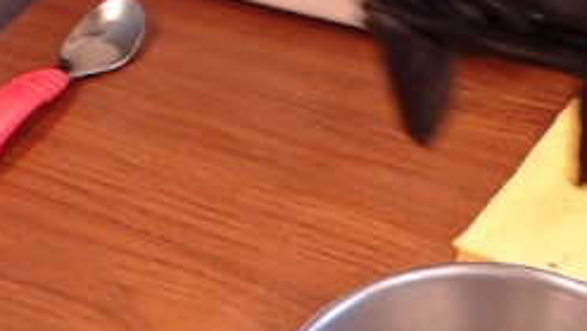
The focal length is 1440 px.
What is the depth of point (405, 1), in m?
0.434
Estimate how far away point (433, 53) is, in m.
0.450
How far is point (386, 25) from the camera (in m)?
0.433
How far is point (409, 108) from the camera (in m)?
0.458
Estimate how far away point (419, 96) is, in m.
0.452
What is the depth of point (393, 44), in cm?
43.8
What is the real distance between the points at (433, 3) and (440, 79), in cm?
3.2
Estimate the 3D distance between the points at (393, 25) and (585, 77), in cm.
6.0
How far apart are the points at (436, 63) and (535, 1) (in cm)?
5.5
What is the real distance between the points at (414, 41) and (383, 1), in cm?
1.6
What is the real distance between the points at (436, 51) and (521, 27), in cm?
3.6
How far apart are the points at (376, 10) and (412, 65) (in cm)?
2.0
